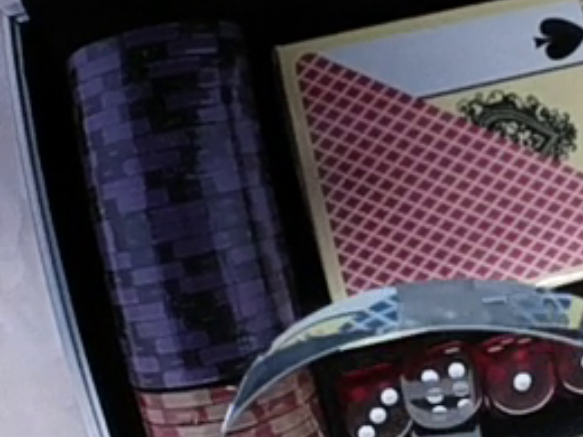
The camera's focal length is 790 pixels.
Pixel (x=16, y=350) is how far from the camera? [cm] No need to be exact.
20 centimetres
How far away does pixel (x=234, y=10) sit from the point where this was shot? [cm] No need to be exact.
16 centimetres
What is the distance between pixel (x=151, y=243) and pixel (x=234, y=10), measured point to point? [cm] No need to be exact.
5 centimetres
Report the depth value at pixel (x=451, y=45). [cm] No need to be exact.
16 centimetres
Let me know the depth of pixel (x=368, y=137). [cm] No need to be exact.
17 centimetres
